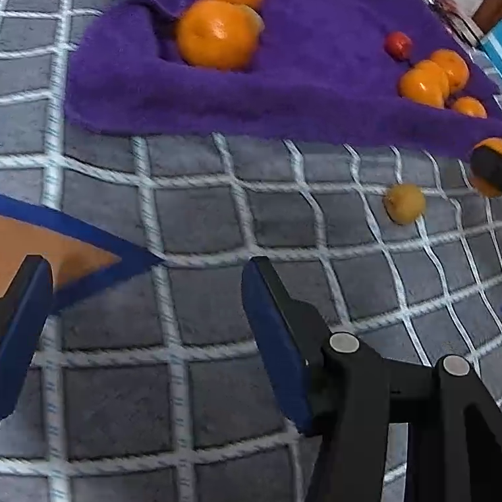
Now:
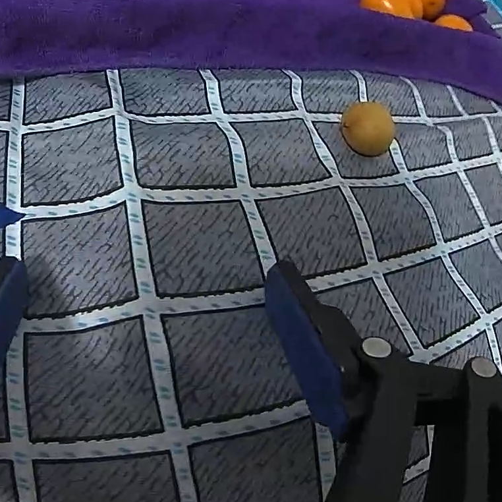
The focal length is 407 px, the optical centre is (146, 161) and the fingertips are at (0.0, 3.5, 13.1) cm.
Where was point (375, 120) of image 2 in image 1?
[412, 199]
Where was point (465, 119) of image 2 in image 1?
[470, 192]
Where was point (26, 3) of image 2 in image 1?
[167, 74]
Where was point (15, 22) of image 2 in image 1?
[152, 88]
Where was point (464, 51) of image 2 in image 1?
[478, 134]
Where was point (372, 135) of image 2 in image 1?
[408, 211]
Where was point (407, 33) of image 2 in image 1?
[438, 122]
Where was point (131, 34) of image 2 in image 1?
[243, 109]
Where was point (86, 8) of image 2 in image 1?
[214, 85]
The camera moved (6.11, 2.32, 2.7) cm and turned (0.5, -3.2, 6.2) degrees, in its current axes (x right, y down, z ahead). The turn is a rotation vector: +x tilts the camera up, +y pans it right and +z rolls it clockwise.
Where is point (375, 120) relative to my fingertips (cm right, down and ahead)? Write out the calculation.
Match in image 1: (412, 199)
Lens distortion: too large to triangulate
Depth by eye ≈ 15.2 cm
Right of the camera ≈ 9.7 cm
Down from the camera ≈ -1.7 cm
Offset = (right, down, depth) − fingertips = (9.7, -1.7, 15.2) − (0.0, 3.5, 13.1) = (9.7, -5.2, 2.1) cm
If I closed now, would that point be between the fingertips? no
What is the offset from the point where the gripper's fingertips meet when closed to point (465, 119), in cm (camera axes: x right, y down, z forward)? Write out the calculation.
Match in image 1: (470, 192)
Lens distortion: too large to triangulate
Depth by eye ≈ 18.5 cm
Right of the camera ≈ 18.9 cm
Down from the camera ≈ -2.5 cm
Offset = (right, down, depth) − fingertips = (18.9, -2.5, 18.5) − (0.0, 3.5, 13.1) = (18.9, -6.0, 5.4) cm
If I closed now, would that point be between the fingertips? no
